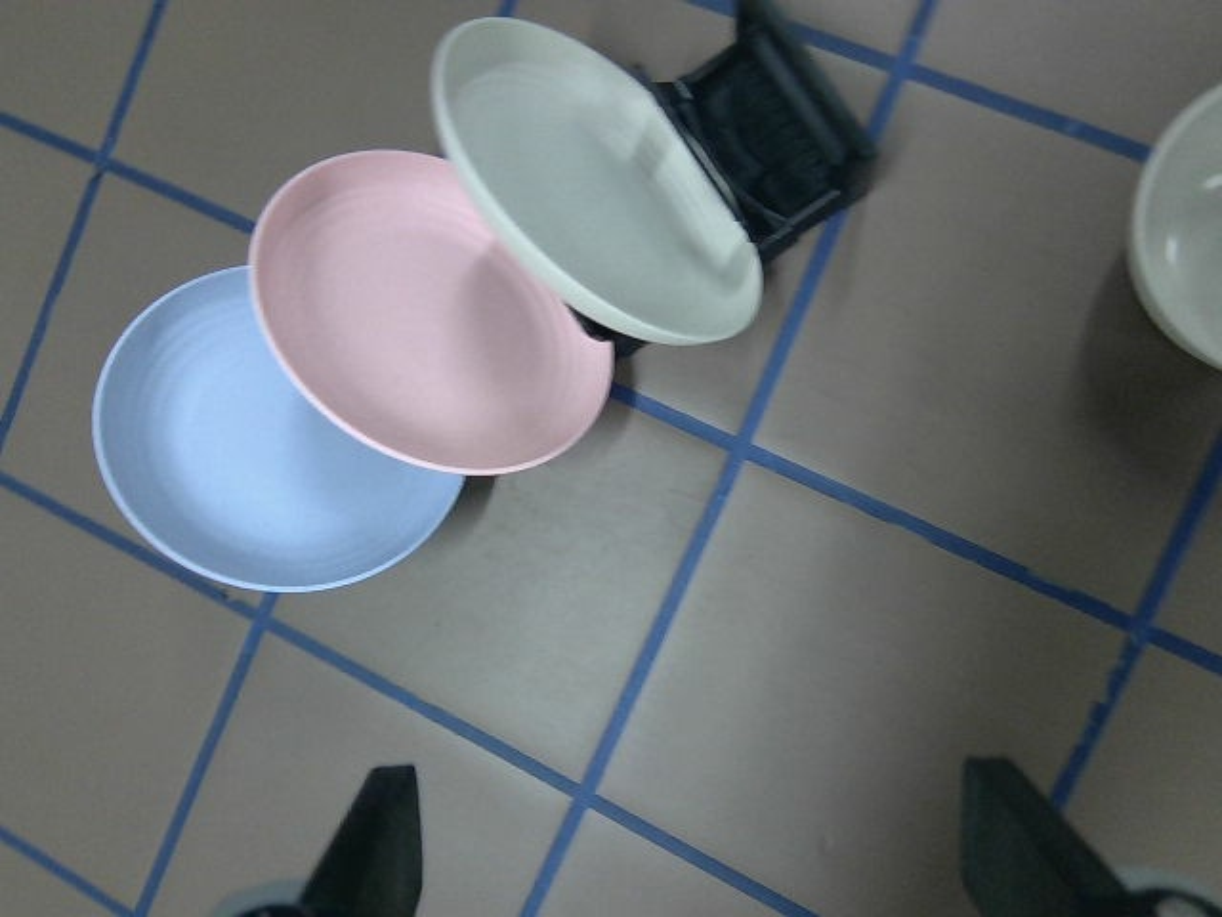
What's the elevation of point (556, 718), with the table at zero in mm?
0mm
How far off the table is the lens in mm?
540mm
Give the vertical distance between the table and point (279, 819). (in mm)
0mm
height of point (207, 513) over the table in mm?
86mm
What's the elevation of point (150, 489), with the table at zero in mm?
108mm
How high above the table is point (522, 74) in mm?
94mm
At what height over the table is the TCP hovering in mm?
380mm
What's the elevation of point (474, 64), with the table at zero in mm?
128mm
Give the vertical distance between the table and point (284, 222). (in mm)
123mm
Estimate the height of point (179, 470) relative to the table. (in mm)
88mm
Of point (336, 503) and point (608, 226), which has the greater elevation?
point (608, 226)
